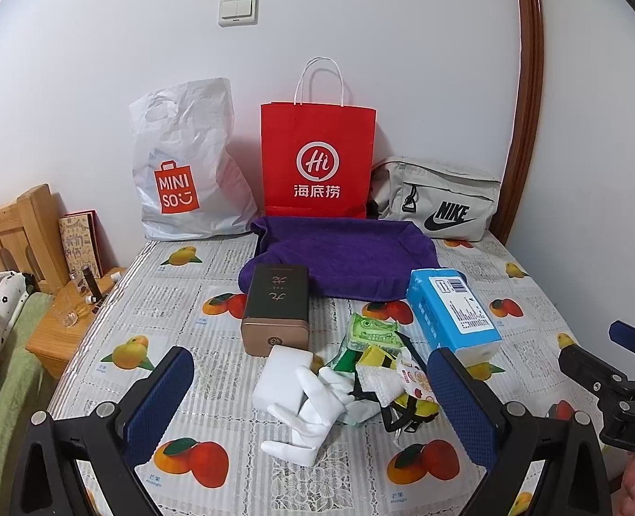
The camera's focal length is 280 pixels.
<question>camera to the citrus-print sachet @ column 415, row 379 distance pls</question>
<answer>25.7 cm.</answer>
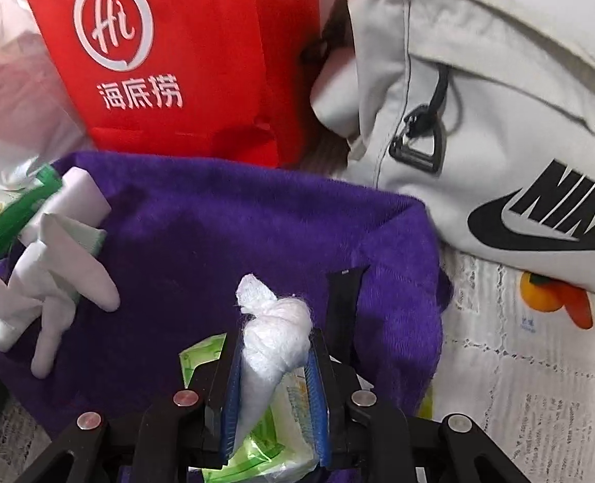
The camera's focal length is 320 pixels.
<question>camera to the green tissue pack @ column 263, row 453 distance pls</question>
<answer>11.4 cm.</answer>
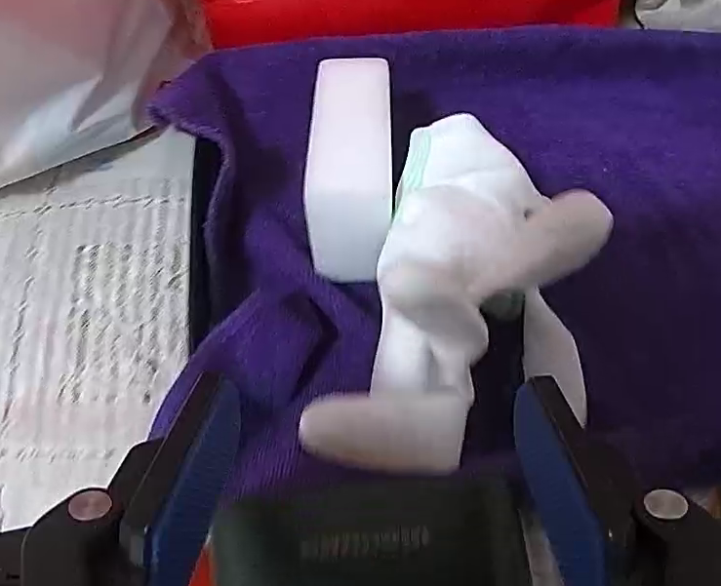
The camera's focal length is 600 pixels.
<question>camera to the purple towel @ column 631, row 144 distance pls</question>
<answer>28.0 cm.</answer>
